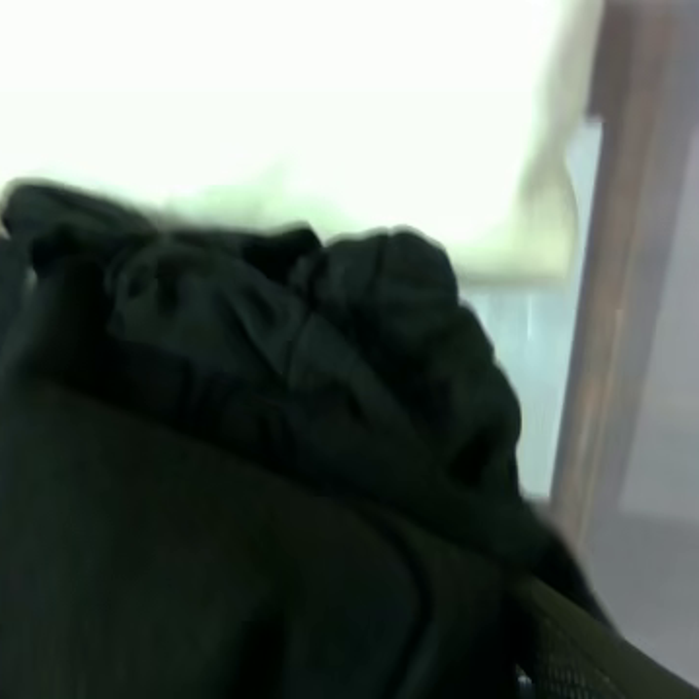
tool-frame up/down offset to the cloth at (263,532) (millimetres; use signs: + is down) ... -19
